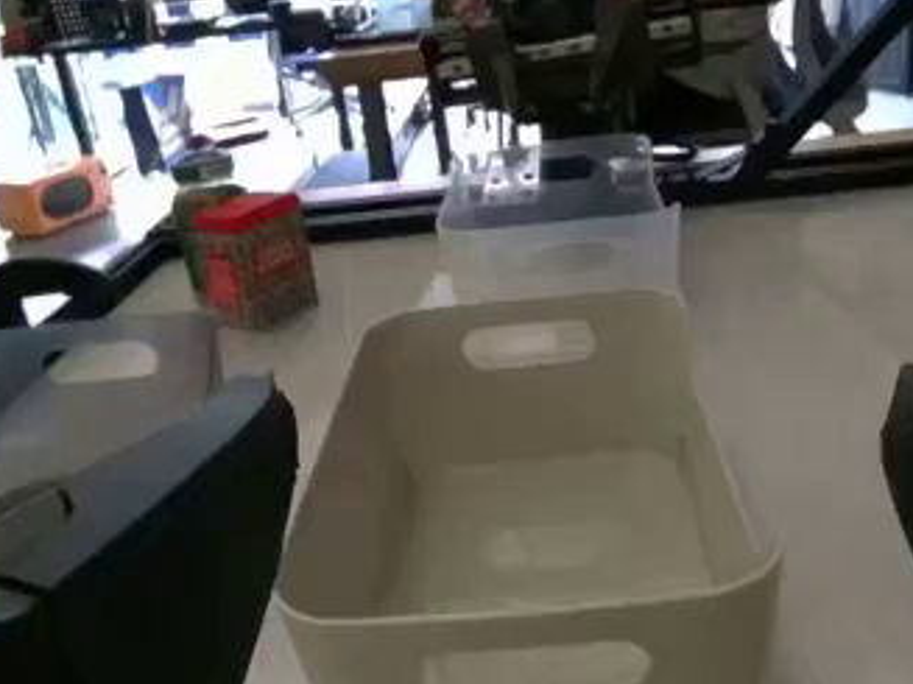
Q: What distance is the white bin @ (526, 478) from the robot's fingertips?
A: approx. 296 mm
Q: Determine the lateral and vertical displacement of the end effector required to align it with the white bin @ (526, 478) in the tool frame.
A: 2 mm left, then 169 mm down
